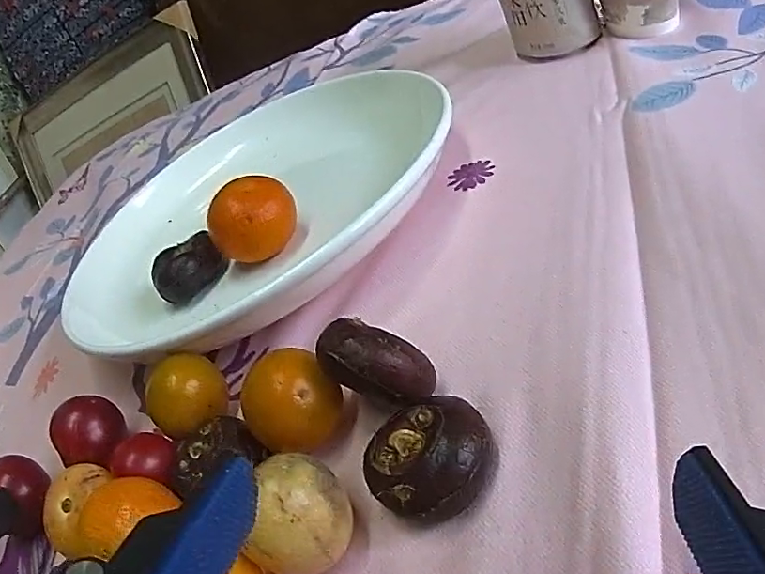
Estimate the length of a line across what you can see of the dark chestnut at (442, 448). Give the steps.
Actual span: about 4.0 cm
Edge pixels: (385, 506), (478, 412)
Span in the image = sqrt((478 - 385)^2 + (506 - 412)^2) = 132 px
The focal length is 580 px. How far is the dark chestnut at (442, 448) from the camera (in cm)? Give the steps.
Distance = focal length * actual span / span in the image = 580 * 4.0 / 132 = 17.6 cm
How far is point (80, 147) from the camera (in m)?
1.182
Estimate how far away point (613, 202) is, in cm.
24.4
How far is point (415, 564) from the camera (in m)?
0.160
